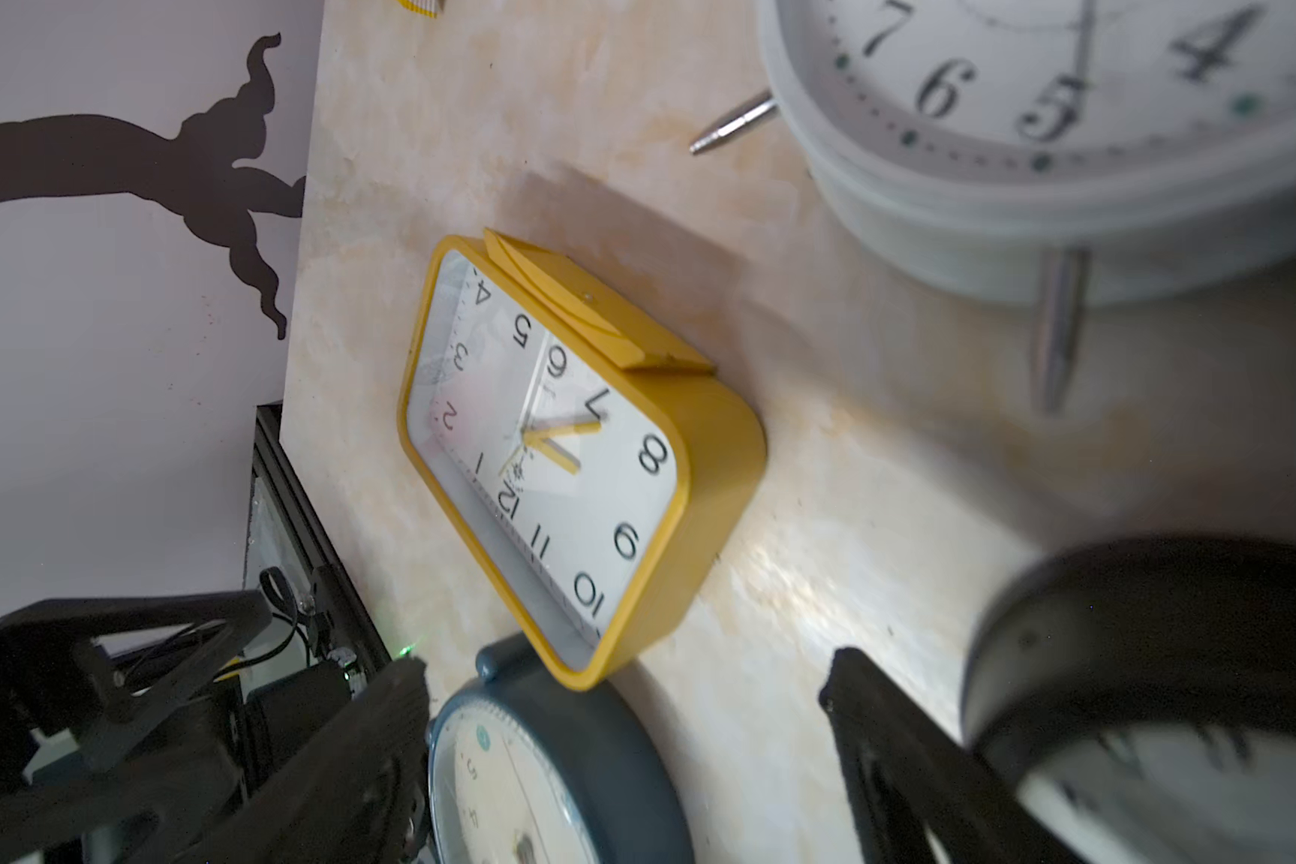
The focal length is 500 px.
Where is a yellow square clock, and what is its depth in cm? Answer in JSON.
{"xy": [582, 443], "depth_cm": 16.6}
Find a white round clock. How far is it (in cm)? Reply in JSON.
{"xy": [1123, 111], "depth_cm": 6.9}
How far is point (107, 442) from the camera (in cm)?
46.3
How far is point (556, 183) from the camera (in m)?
0.21
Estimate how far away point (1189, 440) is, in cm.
9.8
